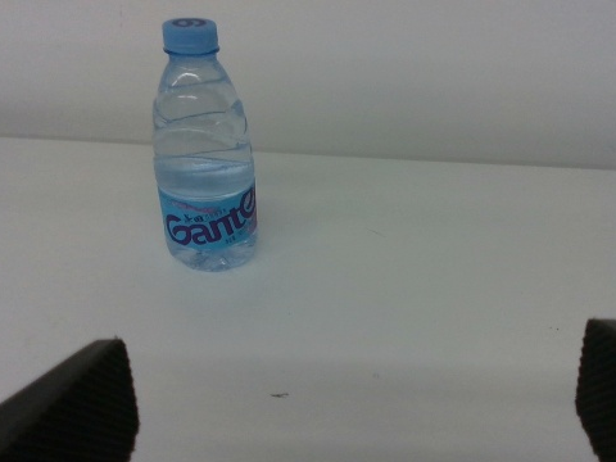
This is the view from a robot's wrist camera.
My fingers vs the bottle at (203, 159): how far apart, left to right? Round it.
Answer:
left: 9 centimetres
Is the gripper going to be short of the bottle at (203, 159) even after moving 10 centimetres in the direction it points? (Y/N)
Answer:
Y
